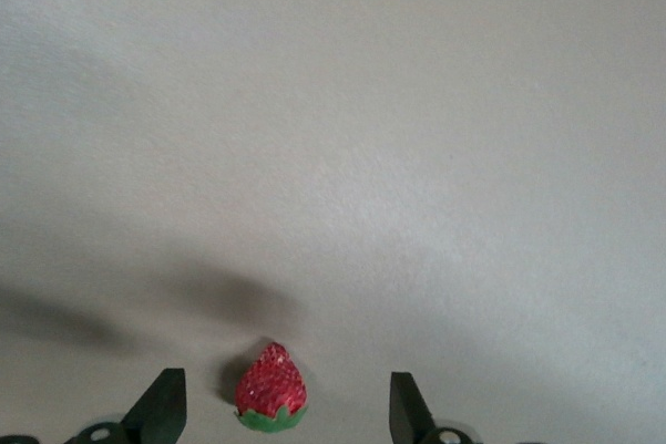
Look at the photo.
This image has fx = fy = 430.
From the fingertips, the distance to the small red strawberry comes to 1.9 cm.
